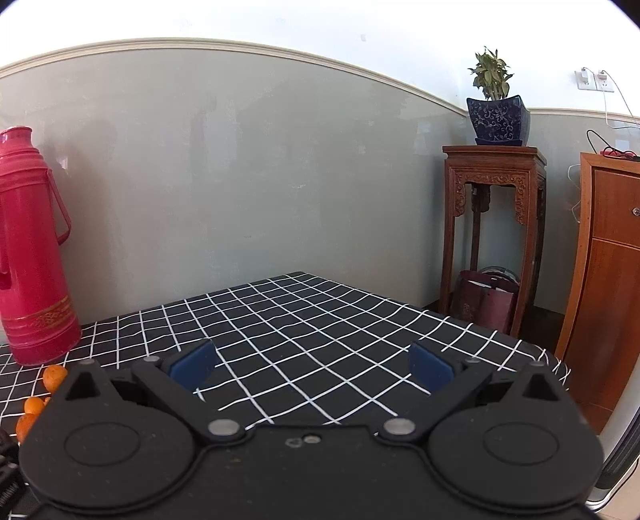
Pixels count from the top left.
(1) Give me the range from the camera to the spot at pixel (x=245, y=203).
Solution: ~60.8cm
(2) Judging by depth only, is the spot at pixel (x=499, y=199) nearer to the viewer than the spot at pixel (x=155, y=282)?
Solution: nope
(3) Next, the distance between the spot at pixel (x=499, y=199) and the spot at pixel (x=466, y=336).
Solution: ~94.4cm
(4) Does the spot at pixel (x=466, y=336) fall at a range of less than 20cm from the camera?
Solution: nope
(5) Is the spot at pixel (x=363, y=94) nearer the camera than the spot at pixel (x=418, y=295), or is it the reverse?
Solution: the spot at pixel (x=363, y=94)
